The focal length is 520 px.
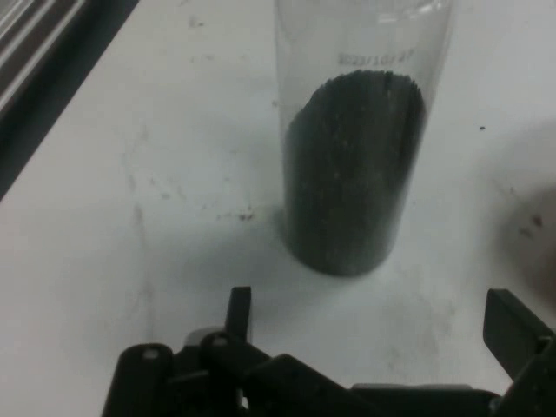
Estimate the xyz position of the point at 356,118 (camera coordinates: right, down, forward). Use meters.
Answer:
(0.031, -0.035, 0.207)

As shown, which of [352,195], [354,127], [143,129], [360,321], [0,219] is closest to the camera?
[354,127]

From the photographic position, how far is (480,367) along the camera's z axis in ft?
0.85

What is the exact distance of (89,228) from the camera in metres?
0.32

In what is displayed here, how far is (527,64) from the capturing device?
0.39 m

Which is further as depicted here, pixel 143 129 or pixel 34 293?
pixel 143 129

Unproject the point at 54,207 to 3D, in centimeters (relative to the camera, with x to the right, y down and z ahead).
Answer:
(-14.0, 0.0, 33.1)

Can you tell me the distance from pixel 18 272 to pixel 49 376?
0.230 ft

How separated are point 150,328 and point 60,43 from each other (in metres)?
0.43

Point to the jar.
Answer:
[352,165]

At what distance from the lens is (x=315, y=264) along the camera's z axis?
0.29m

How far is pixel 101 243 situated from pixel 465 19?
12.76 inches

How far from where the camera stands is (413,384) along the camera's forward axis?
255 millimetres

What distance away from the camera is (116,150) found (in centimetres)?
35.8

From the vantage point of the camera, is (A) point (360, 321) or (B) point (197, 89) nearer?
(A) point (360, 321)

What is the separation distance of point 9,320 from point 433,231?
0.24 m

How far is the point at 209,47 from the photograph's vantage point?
1.372 ft

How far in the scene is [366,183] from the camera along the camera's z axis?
236 millimetres
